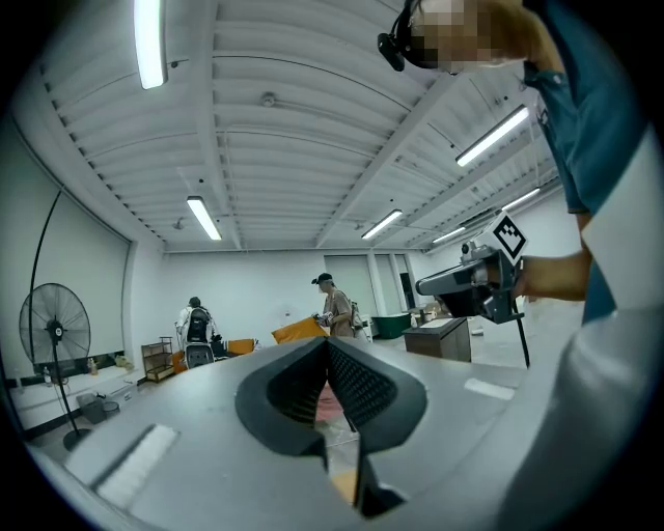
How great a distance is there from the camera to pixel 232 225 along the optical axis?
8.304 feet

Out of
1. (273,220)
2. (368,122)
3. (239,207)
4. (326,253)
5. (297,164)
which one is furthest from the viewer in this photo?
(326,253)

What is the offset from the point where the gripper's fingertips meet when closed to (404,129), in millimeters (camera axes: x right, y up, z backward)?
(804, 1550, -1200)

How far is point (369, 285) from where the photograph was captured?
16.254 ft

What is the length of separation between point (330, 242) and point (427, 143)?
10.672 ft

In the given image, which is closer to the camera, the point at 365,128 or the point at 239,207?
the point at 365,128

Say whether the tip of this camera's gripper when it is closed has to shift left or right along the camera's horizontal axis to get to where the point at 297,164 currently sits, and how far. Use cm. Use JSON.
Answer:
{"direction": "left", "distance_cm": 42.3}

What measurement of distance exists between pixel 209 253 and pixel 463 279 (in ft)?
14.428

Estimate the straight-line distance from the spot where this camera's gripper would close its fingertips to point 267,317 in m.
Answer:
3.818

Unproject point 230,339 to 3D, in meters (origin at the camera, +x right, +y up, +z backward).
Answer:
(-2.204, -1.663, -2.964)

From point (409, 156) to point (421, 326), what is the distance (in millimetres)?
2300

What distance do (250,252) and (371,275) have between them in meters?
3.676

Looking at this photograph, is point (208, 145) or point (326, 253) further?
point (326, 253)

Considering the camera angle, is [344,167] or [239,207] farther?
[239,207]

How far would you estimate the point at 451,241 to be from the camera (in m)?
4.895

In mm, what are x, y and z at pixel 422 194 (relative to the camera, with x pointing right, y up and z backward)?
(1865, 1426, -2746)

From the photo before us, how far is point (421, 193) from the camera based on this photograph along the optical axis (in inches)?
107.12

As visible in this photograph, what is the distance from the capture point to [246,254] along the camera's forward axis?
363.4 cm

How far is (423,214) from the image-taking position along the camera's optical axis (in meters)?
3.274

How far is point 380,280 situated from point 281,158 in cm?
459.0

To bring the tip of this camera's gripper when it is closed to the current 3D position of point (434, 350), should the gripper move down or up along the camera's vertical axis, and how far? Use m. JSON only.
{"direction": "down", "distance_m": 0.830}

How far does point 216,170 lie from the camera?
1.380 meters

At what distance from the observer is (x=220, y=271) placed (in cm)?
328.1

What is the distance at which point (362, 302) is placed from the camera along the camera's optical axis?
468.2cm

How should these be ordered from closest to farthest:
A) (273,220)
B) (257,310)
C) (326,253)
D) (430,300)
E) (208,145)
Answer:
(208,145), (273,220), (257,310), (326,253), (430,300)

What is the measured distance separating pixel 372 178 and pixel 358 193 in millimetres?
356

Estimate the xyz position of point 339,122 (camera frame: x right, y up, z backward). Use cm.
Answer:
(10.0, 147.7, -129.9)
